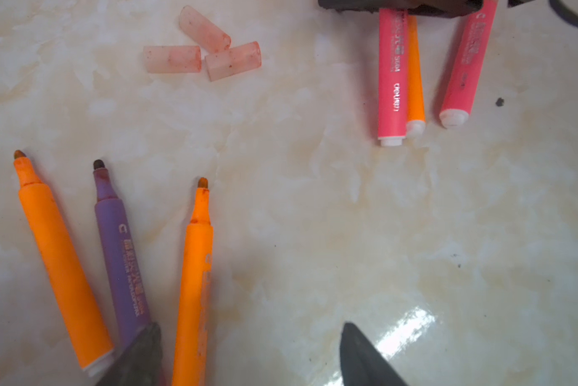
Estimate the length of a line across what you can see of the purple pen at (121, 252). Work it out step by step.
True span ≈ 1.5 cm
Edge pixels: (104, 255), (134, 250)
Span in pixels = √((134 − 104)² + (255 − 250)²) = 30 px
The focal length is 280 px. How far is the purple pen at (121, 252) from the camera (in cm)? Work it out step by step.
Distance = focal length × true span / span in pixels = 280 × 1.5 / 30 = 14.0 cm
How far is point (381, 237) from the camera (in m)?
0.165
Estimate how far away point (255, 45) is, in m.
0.184
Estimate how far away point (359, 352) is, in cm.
8.4
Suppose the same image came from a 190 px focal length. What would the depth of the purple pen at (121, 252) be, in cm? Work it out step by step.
Distance = focal length × true span / span in pixels = 190 × 1.5 / 30 = 9.5 cm
